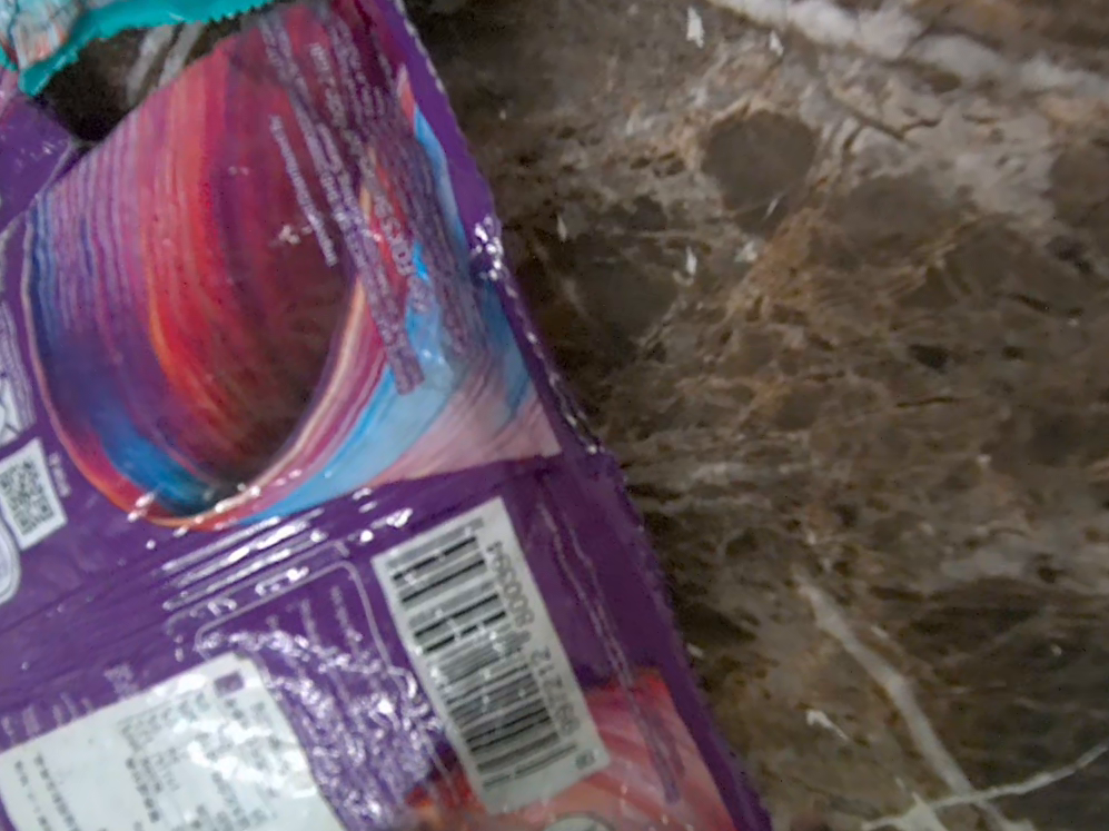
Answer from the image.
Question: How long would the barcode seen at (x=489, y=658) be if I held it up to a ruler, in centimeters?
Answer: 4 cm

Question: How much jaw opening does the barcode seen at (x=489, y=658) require, in centimeters?
Answer: 2 cm

Question: How much is the distance from the purple packet seen at (x=186, y=570) to the QR code seen at (x=22, y=486), in centimeters?
Answer: 3 cm

